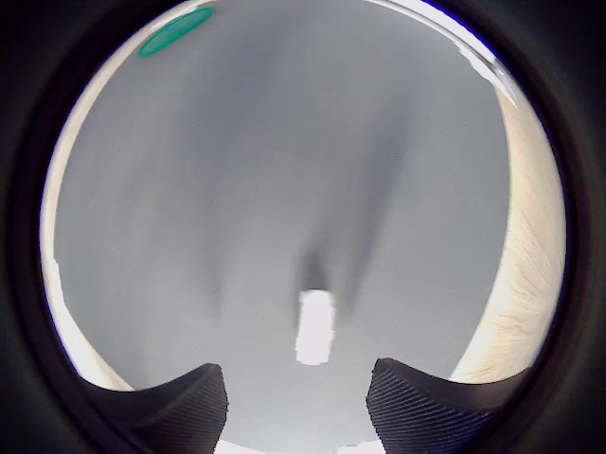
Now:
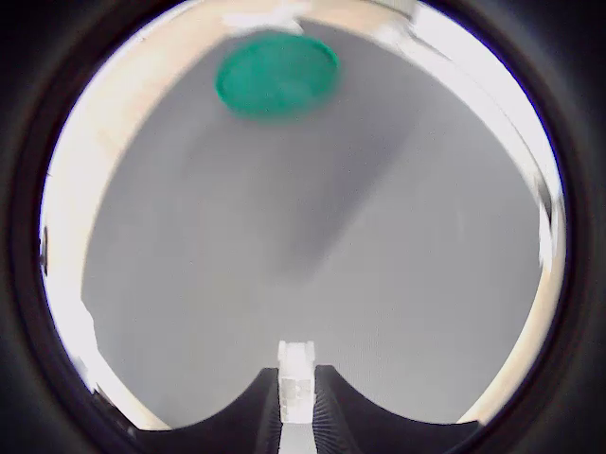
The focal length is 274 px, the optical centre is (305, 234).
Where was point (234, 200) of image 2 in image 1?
[133, 88]
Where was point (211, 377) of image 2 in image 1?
[107, 239]
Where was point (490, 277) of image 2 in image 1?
[384, 57]
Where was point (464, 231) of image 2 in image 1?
[319, 30]
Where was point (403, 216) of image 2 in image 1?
[247, 37]
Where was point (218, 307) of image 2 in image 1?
[113, 157]
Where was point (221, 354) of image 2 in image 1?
[111, 201]
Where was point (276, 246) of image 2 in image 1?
[152, 93]
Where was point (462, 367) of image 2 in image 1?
[416, 158]
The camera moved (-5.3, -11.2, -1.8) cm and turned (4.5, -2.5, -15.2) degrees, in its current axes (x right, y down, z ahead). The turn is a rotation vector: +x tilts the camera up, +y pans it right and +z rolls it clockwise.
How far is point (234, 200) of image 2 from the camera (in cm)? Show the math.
Match in image 1: (133, 88)
Lens distortion: too large to triangulate
Depth by eye ~ 14.3 cm
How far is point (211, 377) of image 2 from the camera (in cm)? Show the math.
Match in image 1: (107, 239)
Lens distortion: too large to triangulate
Depth by eye ~ 13.5 cm
